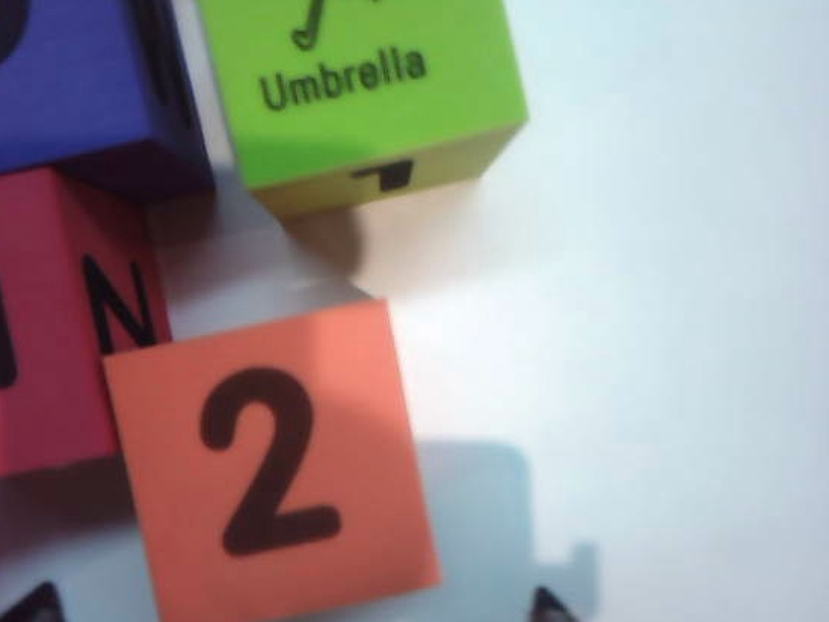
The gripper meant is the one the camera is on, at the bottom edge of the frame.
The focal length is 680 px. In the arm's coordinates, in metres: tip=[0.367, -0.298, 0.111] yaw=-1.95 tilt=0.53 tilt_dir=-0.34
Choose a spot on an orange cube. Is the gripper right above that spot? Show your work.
Orange cube: pixel (272, 468)
Where the gripper would land: (307, 562)
Gap right in the picture ≈ -0.006 m
Gap up in the picture ≈ 0.016 m
Picture right, in the arm's axes = (cos(yaw), sin(yaw)) = (cos(-1.95), sin(-1.95)) = (-0.370, -0.929)
Picture up, in the arm's axes = (-sin(yaw), cos(yaw)) = (0.929, -0.370)
Move = gap right * picture right + gap up * picture up = -0.006 * (-0.370, -0.929) + 0.016 * (0.929, -0.370) = (0.017, 0.000) m
Goal = tip + move = (0.367, -0.298) + (0.017, 0.000) = (0.384, -0.298) m
Distance to move = sqrt(0.017^2 + 0.000^2) = 0.017 m
Lined up (within 0.02 m)? 0.017 < 0.02, so yes
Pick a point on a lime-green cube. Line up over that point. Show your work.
Lime-green cube: pixel (361, 86)
Where the gripper would land: (307, 562)
Gap right in the picture ≈ 0.007 m
Gap up in the picture ≈ 0.082 m
Picture right, in the arm's axes = (cos(yaw), sin(yaw)) = (cos(-1.95), sin(-1.95)) = (-0.370, -0.929)
Picture up, in the arm's axes = (-sin(yaw), cos(yaw)) = (0.929, -0.370)
Move = gap right * picture right + gap up * picture up = 0.007 * (-0.370, -0.929) + 0.082 * (0.929, -0.370) = (0.074, -0.037) m
Goal = tip + move = (0.367, -0.298) + (0.074, -0.037) = (0.441, -0.335) m
Distance to move = sqrt(0.074^2 + (-0.037)^2) = 0.083 m
Lined up already (within 0.02 m)? 0.083 >= 0.02, so no
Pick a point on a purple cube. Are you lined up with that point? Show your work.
Purple cube: pixel (6, 71)
Where the gripper would land: (307, 562)
Gap right in the picture ≈ -0.052 m
Gap up in the picture ≈ 0.082 m
Picture right, in the arm's axes = (cos(yaw), sin(yaw)) = (cos(-1.95), sin(-1.95)) = (-0.370, -0.929)
Picture up, in the arm's axes = (-sin(yaw), cos(yaw)) = (0.929, -0.370)
Move = gap right * picture right + gap up * picture up = -0.052 * (-0.370, -0.929) + 0.082 * (0.929, -0.370) = (0.095, 0.018) m
Goal = tip + move = (0.367, -0.298) + (0.095, 0.018) = (0.462, -0.280) m
Distance to move = sqrt(0.095^2 + 0.018^2) = 0.097 m
Lined up (within 0.02 m)? 0.097 >= 0.02, so no
